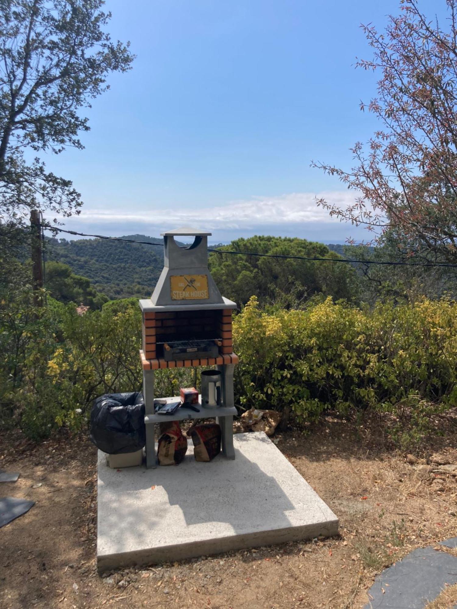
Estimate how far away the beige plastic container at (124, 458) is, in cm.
367.4
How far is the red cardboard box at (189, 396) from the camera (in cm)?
389.1
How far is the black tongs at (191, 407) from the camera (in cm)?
383.6
